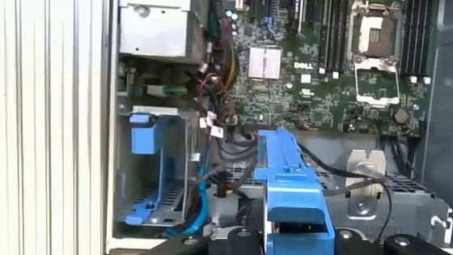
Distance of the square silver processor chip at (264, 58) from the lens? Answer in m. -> 0.455m
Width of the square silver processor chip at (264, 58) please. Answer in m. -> 0.044m
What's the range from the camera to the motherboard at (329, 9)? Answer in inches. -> 18.0in
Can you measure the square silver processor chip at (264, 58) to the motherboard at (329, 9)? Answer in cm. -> 11.7cm
